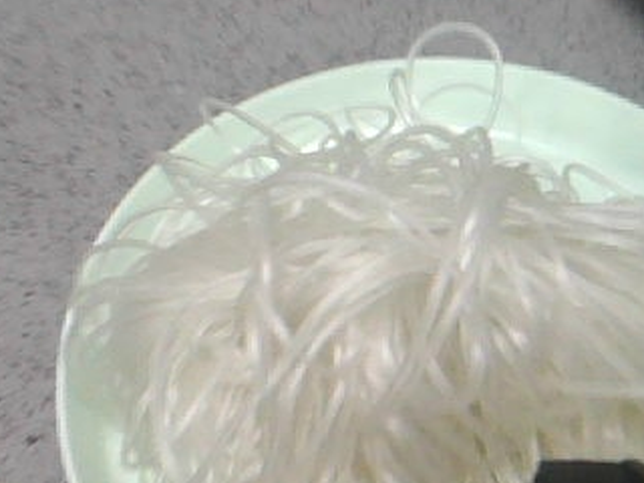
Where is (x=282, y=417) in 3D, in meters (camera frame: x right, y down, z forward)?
(-0.008, 0.036, 0.199)

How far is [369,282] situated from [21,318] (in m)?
0.13

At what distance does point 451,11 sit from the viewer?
0.33m

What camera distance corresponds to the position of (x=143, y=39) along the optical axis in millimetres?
333

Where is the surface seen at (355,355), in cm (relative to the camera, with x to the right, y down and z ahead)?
(0.6, 2.2, 18.8)

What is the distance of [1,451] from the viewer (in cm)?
24.8

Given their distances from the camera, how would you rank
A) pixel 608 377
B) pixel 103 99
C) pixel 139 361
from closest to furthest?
pixel 608 377, pixel 139 361, pixel 103 99

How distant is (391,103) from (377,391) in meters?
0.13

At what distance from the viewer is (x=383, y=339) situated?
18.7 centimetres

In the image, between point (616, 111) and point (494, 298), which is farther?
point (616, 111)

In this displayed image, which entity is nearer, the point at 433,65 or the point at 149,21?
the point at 433,65

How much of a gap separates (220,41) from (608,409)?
0.609 ft

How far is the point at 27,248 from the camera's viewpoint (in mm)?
285

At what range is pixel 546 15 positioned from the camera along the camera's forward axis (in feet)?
1.08

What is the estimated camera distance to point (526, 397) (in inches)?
7.69

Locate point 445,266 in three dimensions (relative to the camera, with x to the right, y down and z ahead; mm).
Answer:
(22, 5, 179)

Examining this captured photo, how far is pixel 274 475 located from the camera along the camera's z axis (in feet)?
0.68

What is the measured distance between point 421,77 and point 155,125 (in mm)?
84

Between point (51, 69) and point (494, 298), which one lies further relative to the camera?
point (51, 69)

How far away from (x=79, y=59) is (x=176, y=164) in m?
0.08

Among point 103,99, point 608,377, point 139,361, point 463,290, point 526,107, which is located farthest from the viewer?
point 103,99

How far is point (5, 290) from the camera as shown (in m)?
0.28

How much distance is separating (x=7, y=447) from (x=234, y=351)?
0.08 meters
